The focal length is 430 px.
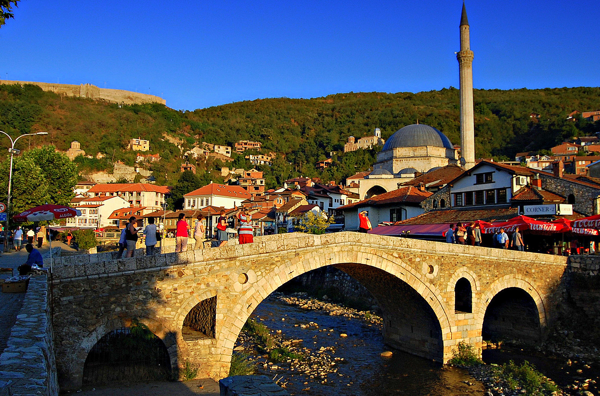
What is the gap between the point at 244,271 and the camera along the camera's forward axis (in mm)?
10984

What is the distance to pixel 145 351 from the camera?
11008 mm

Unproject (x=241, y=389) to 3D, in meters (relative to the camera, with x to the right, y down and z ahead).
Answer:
(-0.59, 1.93, 4.31)

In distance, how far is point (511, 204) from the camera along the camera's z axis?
835 inches

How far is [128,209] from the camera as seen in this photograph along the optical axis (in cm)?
6072

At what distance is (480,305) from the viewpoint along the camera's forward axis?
1427cm

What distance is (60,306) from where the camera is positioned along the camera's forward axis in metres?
9.08

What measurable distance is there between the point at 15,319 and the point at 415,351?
12.3 meters

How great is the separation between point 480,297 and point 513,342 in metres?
3.49

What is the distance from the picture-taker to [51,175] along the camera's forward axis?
100 feet

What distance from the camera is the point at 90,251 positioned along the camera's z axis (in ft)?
76.4

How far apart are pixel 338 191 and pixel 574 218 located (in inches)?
1206

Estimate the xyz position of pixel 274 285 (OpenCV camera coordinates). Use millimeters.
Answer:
(-665, 2309, 11336)

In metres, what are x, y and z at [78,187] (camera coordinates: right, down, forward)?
(-37.29, -1.85, 72.38)

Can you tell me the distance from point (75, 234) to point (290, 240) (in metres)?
28.8

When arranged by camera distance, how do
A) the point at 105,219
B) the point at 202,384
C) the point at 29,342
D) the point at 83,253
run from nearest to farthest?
the point at 29,342, the point at 202,384, the point at 83,253, the point at 105,219

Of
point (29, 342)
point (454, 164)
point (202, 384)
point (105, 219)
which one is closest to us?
point (29, 342)

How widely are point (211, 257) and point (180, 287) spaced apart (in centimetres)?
99

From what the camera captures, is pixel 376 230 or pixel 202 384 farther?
pixel 376 230

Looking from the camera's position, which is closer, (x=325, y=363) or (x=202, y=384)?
(x=202, y=384)

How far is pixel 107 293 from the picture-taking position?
9484mm

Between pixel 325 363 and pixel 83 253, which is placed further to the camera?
pixel 83 253

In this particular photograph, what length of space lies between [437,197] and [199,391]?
20.4 metres
